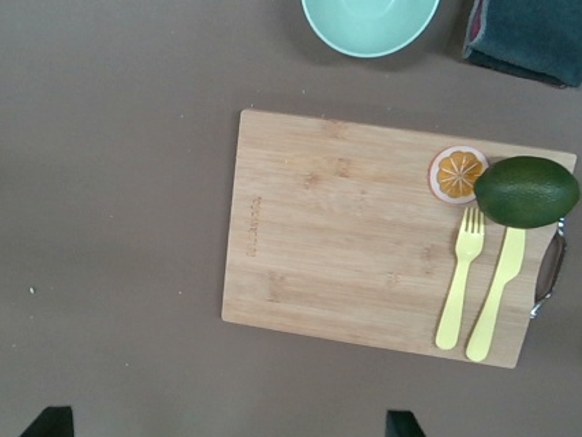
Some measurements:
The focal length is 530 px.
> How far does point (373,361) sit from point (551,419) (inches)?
8.3 inches
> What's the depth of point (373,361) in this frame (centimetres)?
60.8 centimetres
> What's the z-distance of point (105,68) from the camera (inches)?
21.7 inches
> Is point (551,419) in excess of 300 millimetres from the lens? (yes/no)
Yes
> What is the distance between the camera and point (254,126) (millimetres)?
537 millimetres
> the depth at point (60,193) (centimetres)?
59.4 centimetres
